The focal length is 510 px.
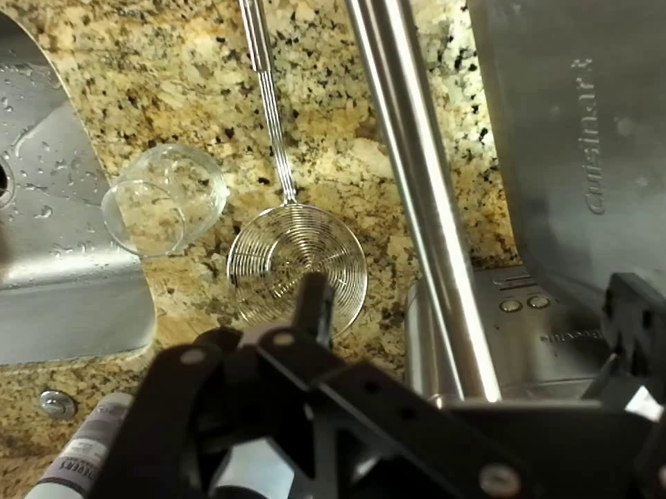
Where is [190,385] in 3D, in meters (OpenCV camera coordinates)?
(-0.027, 0.027, 0.101)

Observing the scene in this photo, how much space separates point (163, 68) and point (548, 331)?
40.3cm

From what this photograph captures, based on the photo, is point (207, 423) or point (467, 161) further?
point (467, 161)

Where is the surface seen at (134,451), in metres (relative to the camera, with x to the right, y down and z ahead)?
(-0.032, 0.033, 0.086)

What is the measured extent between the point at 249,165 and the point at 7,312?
52.8cm

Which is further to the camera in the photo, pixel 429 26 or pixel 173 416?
pixel 429 26

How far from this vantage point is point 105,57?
18.83 inches

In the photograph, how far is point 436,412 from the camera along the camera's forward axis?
85 mm

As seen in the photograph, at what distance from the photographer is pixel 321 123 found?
471 millimetres

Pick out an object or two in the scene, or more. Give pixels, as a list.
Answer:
- handle bar [423,186]

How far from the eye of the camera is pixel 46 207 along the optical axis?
2.550 feet

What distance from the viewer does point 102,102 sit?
0.499m

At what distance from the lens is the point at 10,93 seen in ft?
2.318

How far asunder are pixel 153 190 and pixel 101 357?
0.891 feet

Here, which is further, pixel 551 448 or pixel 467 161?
pixel 467 161

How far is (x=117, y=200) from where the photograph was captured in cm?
53.5

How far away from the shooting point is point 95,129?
0.514 metres

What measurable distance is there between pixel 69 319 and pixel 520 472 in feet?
2.554
